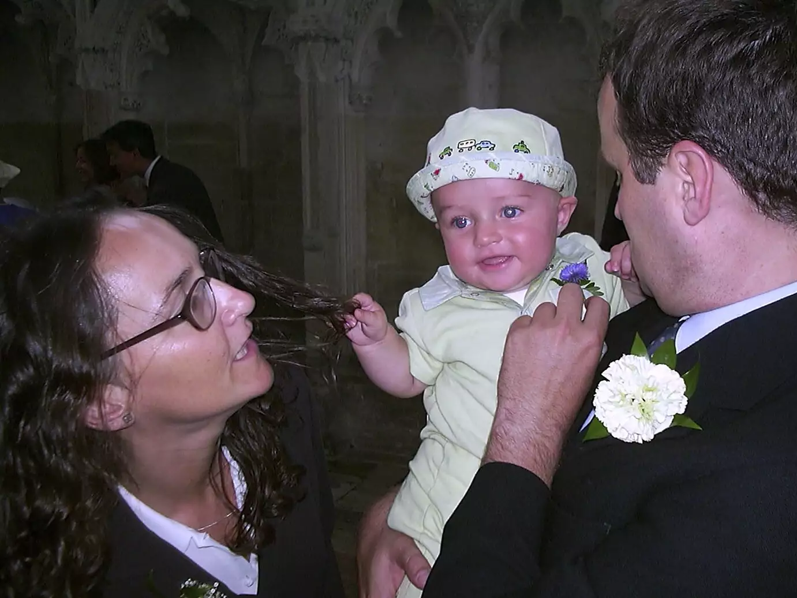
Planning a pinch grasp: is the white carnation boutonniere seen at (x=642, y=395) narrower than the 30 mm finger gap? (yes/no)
No.
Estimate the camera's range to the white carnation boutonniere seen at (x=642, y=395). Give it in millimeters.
It's roughly 729 mm from the lens.
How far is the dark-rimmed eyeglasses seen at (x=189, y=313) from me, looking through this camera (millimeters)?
That's 827 mm.
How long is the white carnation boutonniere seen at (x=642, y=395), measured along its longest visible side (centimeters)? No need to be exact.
Somewhere around 11 cm.
